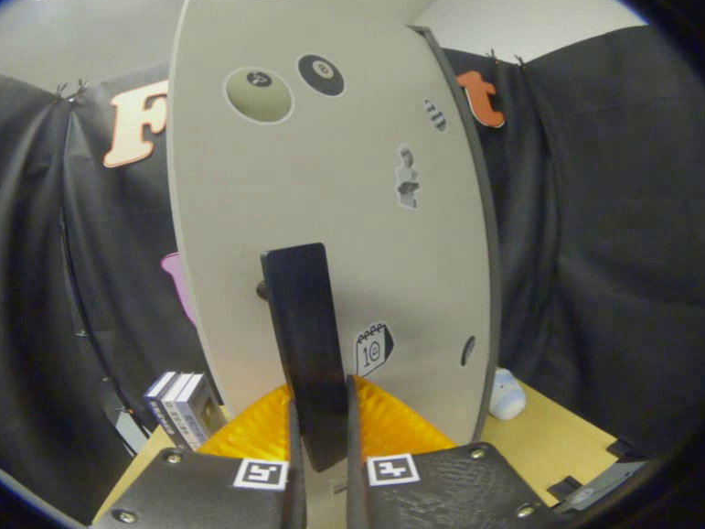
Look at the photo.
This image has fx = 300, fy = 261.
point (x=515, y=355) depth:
106.7 centimetres
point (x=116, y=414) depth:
66.5 centimetres
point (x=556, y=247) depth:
99.9 centimetres
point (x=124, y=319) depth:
69.7 centimetres
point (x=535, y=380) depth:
112.5 centimetres
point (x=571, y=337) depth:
98.5 centimetres
